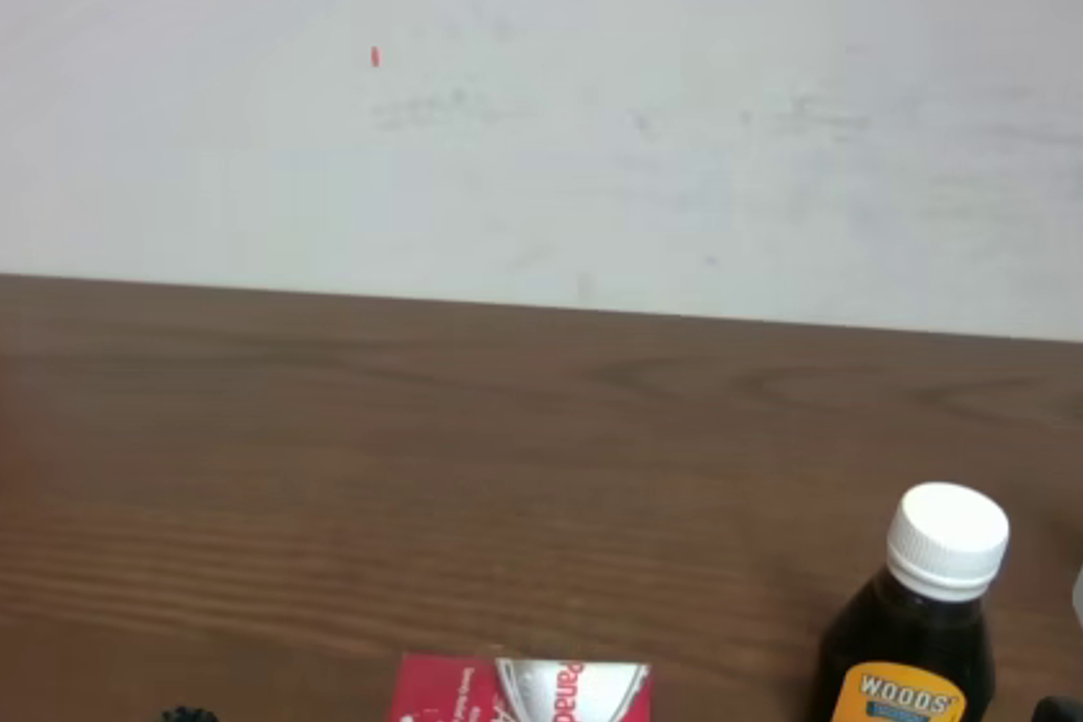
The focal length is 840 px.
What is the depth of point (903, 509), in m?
0.235
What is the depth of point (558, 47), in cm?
53.3
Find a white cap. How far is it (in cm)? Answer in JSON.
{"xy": [950, 529], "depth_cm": 22.9}
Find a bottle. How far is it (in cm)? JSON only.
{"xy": [903, 666], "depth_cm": 24.7}
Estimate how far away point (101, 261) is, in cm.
63.8
